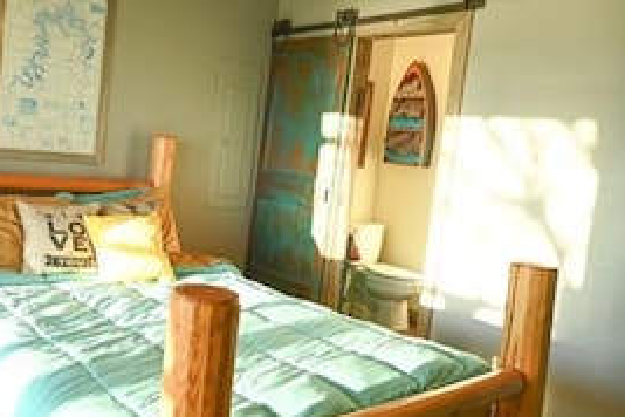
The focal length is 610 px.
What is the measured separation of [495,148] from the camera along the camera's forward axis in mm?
3279

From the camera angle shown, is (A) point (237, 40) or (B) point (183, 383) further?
(A) point (237, 40)

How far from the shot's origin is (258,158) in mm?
4371

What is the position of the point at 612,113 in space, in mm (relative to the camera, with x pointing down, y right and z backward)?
(-414, 1202, -2957)

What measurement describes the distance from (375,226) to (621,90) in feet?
8.24

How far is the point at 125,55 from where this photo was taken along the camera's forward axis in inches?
139

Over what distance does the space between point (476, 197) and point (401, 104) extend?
2.13 metres

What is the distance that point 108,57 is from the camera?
3.42 metres

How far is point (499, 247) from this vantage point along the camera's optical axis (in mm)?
3251

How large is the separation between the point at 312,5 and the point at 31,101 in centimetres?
199

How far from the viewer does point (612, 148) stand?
2.95m

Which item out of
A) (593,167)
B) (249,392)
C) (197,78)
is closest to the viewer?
(249,392)

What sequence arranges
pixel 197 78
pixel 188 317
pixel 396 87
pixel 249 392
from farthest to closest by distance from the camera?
pixel 396 87 → pixel 197 78 → pixel 249 392 → pixel 188 317

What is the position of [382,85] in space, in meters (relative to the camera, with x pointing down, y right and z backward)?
(-1.05, 0.52, -5.40)

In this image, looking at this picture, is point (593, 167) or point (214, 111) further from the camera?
point (214, 111)

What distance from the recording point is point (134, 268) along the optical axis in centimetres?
272

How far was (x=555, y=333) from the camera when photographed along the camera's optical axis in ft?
10.1

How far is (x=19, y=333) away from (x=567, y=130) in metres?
2.49

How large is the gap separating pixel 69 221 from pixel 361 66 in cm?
212

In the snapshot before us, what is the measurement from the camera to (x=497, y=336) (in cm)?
328

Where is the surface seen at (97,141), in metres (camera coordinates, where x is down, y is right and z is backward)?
(-0.40, -1.30, -3.46)

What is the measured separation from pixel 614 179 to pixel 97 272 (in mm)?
2274

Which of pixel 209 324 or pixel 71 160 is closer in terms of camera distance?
pixel 209 324
